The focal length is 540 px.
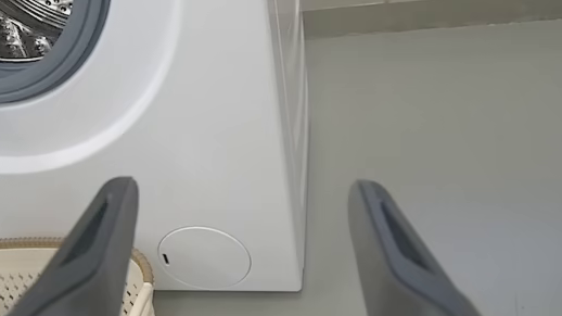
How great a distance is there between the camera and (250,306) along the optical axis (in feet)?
2.07

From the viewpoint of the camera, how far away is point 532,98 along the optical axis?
0.91 m

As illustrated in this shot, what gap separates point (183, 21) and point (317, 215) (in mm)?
389

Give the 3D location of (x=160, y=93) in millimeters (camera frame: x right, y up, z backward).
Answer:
(-108, 56, -463)

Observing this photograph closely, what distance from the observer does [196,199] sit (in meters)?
0.54

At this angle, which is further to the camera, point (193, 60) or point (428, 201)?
point (428, 201)

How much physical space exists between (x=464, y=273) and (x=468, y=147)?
0.24 metres

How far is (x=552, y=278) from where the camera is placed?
0.63 meters

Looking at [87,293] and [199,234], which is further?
[199,234]

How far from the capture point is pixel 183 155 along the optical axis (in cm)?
50.4

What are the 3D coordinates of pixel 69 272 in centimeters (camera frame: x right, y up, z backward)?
(-3.1, -1.7, -7.7)

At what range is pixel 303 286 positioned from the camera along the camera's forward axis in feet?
2.13

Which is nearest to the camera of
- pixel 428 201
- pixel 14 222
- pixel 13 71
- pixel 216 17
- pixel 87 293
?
pixel 87 293

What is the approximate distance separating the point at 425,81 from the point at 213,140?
1.980ft

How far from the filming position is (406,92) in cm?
96.5

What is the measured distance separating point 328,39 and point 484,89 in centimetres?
35.9

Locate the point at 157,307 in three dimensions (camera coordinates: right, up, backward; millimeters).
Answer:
(-147, -176, -640)

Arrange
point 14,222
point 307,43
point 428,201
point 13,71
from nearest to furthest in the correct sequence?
point 13,71 < point 14,222 < point 428,201 < point 307,43

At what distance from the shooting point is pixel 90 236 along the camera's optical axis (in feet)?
0.28

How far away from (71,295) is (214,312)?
58.2 cm

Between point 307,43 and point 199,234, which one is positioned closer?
point 199,234

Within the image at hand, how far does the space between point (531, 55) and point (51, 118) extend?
0.86 metres

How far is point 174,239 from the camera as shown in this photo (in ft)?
1.89
